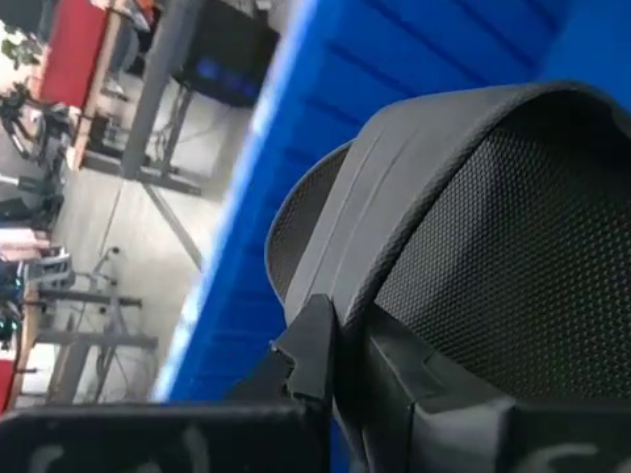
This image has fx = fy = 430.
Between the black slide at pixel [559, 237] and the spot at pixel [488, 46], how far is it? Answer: 220 millimeters
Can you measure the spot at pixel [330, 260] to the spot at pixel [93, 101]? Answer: 2633 millimeters
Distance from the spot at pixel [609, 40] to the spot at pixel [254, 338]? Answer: 322 millimeters
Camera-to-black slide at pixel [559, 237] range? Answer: 133 millimeters
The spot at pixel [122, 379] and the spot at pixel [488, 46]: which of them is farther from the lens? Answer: the spot at pixel [122, 379]
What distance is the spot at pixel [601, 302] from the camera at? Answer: 125 millimeters
